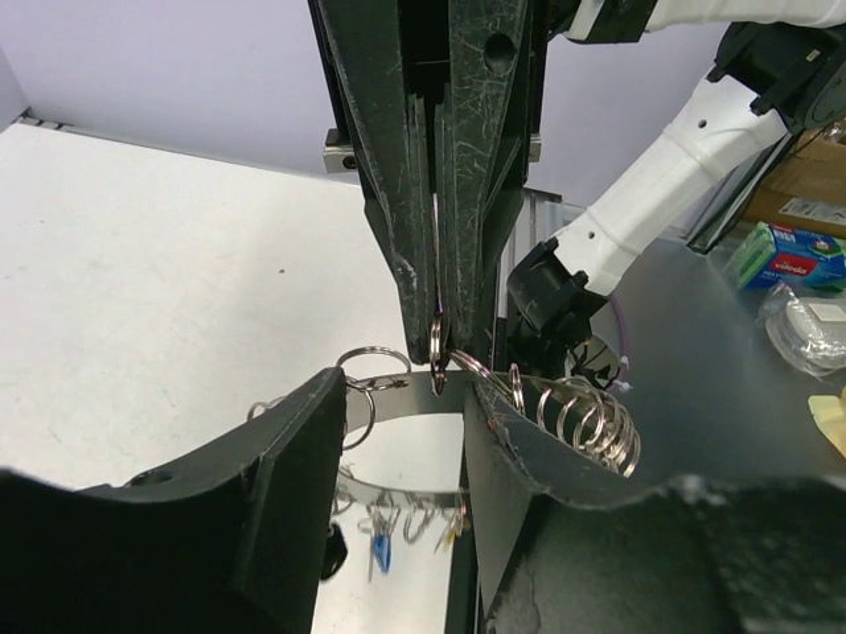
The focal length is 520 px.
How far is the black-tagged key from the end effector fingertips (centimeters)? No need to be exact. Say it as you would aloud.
thirty-five centimetres
